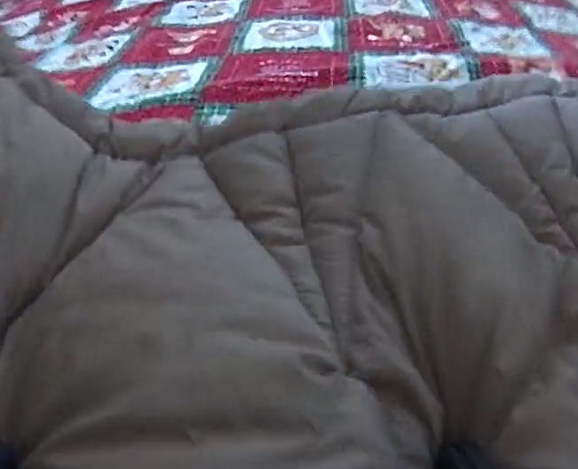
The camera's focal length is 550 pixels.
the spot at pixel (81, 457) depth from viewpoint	10 cm.
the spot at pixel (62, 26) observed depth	55 cm.
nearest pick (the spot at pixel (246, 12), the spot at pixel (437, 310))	The spot at pixel (437, 310).
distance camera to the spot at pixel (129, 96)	35 cm.
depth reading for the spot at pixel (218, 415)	11 cm.
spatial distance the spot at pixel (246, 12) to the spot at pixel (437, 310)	43 cm.
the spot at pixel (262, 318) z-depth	12 cm.
